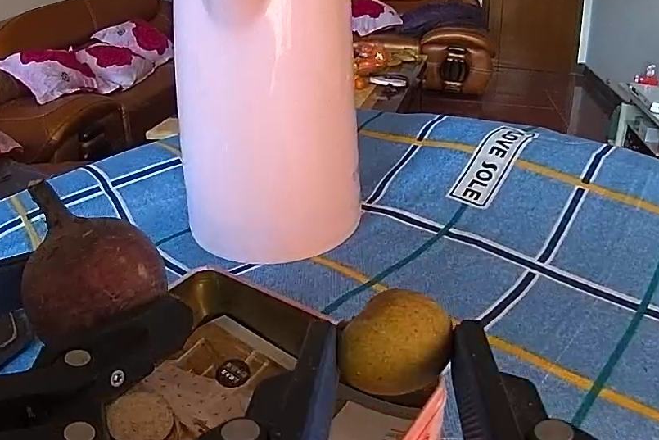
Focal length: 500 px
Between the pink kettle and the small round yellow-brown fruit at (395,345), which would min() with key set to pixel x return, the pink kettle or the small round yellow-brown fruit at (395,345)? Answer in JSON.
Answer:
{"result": "the pink kettle"}
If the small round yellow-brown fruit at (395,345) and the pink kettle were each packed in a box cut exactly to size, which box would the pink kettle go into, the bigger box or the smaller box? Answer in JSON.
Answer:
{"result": "the bigger box"}
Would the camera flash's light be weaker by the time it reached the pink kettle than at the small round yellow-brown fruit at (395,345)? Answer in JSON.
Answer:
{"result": "yes"}
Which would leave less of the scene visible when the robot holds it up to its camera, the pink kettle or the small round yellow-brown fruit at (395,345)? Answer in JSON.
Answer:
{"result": "the pink kettle"}
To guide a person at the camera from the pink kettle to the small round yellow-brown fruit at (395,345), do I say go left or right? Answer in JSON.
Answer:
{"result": "right"}
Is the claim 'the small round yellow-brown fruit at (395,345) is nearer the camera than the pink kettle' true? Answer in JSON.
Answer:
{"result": "yes"}
